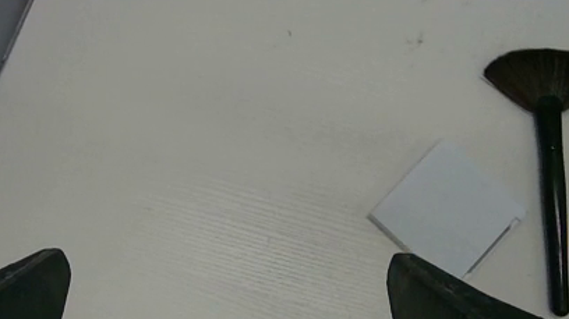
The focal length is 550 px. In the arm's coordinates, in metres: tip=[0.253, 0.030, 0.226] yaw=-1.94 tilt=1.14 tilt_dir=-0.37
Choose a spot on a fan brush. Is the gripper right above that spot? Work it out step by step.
Fan brush: pixel (547, 100)
Going straight down, the gripper lands at: (241, 310)
Offset right in the picture ≈ 0.210 m
Offset up in the picture ≈ 0.142 m
Picture right, in the arm's axes = (cos(yaw), sin(yaw)) = (cos(-1.94), sin(-1.94)) = (-0.361, -0.933)
Picture up, in the arm's axes = (-sin(yaw), cos(yaw)) = (0.933, -0.361)
Move = offset right × picture right + offset up × picture up = 0.210 × (-0.361, -0.933) + 0.142 × (0.933, -0.361) = (0.057, -0.247) m
New position = tip + move = (0.253, 0.030) + (0.057, -0.247) = (0.310, -0.217) m
Length of the move = √(0.057² + (-0.247)²) = 0.253 m
Lined up (within 0.02 m)? 0.253 ≥ 0.02, so no
